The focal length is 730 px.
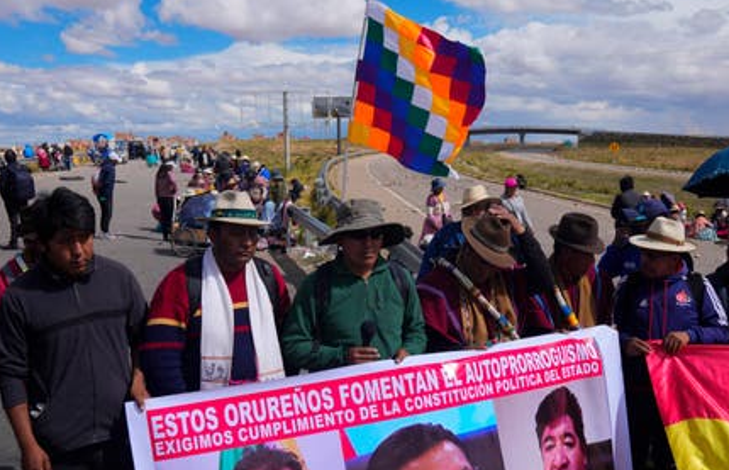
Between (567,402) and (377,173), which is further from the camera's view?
(377,173)

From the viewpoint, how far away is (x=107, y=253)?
15171 millimetres

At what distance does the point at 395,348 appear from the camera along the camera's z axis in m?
3.78

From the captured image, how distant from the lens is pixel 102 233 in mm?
17767

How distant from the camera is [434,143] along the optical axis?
24.4 ft

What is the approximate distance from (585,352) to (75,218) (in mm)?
2835

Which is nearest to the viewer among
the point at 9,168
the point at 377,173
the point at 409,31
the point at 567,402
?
the point at 567,402

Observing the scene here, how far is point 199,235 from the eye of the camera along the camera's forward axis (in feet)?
49.7

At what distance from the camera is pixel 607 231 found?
794 inches

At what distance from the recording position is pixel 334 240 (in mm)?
3778

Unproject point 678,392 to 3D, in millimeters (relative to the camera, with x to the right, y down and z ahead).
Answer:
(1820, 911, 4056)

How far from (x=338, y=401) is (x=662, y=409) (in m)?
1.91

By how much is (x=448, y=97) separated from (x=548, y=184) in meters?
36.4

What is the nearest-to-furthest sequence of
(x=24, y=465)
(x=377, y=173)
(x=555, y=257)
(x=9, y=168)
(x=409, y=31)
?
(x=24, y=465) → (x=555, y=257) → (x=409, y=31) → (x=9, y=168) → (x=377, y=173)

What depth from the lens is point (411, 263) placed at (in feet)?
32.5

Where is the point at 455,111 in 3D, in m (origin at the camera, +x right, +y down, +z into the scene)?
(0.94, -1.28, 7.53)

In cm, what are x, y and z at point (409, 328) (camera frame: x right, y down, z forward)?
(24, 50, 389)

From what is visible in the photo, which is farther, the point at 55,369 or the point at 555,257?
the point at 555,257

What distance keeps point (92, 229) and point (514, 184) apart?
306 inches

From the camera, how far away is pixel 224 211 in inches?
143

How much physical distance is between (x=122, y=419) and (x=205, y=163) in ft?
143

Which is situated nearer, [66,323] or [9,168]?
[66,323]

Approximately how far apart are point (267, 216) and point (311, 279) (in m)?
12.4
